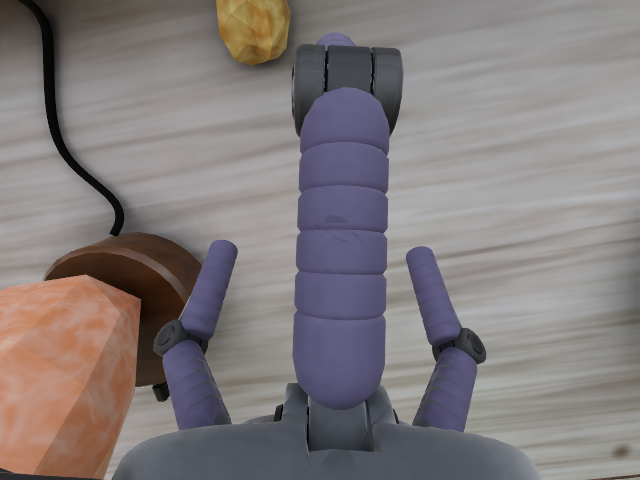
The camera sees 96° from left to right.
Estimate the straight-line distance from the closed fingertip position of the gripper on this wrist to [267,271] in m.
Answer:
0.141

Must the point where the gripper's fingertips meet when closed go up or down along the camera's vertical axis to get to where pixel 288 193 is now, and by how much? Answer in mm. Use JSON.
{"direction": "up", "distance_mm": 22}

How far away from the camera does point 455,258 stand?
24.9 cm

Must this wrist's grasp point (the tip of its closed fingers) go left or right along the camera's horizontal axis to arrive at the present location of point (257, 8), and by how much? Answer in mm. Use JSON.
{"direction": "left", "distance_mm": 39}

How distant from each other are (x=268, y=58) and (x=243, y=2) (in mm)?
34

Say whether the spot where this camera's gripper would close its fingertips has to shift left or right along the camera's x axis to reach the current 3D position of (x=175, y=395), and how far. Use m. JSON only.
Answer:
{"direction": "left", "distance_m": 0.048}

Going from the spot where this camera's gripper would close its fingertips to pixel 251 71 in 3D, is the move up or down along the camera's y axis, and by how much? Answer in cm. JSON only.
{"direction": "up", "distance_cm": 10.7}

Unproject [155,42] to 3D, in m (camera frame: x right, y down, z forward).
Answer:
(-0.117, -0.141, 0.207)

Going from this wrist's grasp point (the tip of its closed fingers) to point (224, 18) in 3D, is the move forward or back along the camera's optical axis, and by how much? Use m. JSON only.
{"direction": "forward", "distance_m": 0.043}

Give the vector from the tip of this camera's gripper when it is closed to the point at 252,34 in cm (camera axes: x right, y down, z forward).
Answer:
(-4.4, -11.2, 5.0)

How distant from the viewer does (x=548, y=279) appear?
0.253m

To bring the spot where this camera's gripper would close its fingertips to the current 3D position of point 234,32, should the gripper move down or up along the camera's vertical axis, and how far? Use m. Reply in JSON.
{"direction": "up", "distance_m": 0.112}

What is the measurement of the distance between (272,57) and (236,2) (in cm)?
3.6

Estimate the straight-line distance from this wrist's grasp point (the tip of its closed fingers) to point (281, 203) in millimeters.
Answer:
114

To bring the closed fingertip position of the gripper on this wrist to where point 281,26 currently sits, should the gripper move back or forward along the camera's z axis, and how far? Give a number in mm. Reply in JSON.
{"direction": "forward", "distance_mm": 49}

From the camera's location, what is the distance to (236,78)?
213 mm

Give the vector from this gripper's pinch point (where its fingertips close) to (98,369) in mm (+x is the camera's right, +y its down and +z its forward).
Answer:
(-108, 77, 9)

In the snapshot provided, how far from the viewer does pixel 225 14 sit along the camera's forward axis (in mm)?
172

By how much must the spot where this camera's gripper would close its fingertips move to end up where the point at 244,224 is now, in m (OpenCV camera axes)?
(-0.066, 0.002, 0.113)

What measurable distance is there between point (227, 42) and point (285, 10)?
41mm
